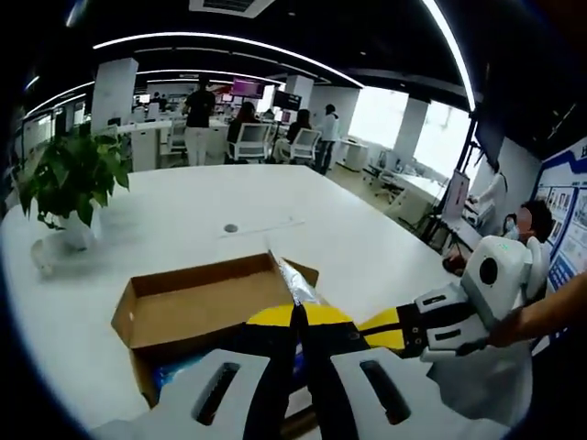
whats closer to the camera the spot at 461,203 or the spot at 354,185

spot at 461,203

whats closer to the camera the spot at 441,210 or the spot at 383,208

spot at 441,210

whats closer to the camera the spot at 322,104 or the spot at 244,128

spot at 244,128

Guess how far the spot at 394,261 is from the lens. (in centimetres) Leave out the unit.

56

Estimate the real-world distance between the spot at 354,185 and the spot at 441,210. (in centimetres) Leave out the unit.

311

